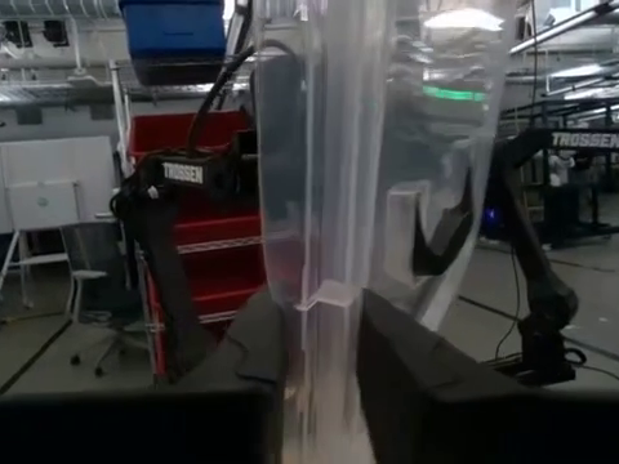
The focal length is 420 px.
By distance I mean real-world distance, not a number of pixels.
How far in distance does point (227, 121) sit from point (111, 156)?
2.969 m

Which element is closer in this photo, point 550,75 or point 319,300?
point 319,300

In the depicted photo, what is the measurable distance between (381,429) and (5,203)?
4.977m

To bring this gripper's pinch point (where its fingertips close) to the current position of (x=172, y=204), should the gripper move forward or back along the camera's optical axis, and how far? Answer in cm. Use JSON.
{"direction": "forward", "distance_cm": 52.8}

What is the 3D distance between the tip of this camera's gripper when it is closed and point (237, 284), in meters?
1.886

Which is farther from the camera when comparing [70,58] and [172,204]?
[70,58]

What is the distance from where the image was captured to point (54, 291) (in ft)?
14.031

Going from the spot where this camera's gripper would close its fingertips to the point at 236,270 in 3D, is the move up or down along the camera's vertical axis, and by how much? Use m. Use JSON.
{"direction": "down", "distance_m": 0.162}

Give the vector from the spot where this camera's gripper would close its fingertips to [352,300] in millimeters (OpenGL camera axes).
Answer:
(4, 5, 19)

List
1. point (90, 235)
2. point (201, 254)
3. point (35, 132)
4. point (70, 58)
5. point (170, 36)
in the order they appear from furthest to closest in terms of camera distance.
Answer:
point (35, 132), point (70, 58), point (90, 235), point (201, 254), point (170, 36)

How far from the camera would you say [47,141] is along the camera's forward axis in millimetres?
4157

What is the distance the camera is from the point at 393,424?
0.075 m

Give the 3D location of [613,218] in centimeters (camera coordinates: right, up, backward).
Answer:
(375.7, 16.6, -529.5)

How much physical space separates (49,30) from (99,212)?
173.0 cm

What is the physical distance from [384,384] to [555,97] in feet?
19.532

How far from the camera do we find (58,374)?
269.9cm

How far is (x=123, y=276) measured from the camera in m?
2.797

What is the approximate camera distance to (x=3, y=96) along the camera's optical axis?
422.2 centimetres

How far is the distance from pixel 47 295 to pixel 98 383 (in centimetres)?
220.6

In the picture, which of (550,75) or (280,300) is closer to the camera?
(280,300)

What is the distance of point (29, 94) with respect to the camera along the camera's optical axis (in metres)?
4.293

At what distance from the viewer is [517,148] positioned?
2.221 ft

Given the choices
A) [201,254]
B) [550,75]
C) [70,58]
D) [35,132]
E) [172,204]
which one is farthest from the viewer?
[550,75]

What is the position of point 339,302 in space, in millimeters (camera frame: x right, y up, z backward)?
(6, -15, -90)

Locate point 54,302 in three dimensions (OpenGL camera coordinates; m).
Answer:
(-2.638, -0.728, -4.181)

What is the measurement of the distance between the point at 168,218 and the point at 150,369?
2.419m

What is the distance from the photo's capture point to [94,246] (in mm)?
2890
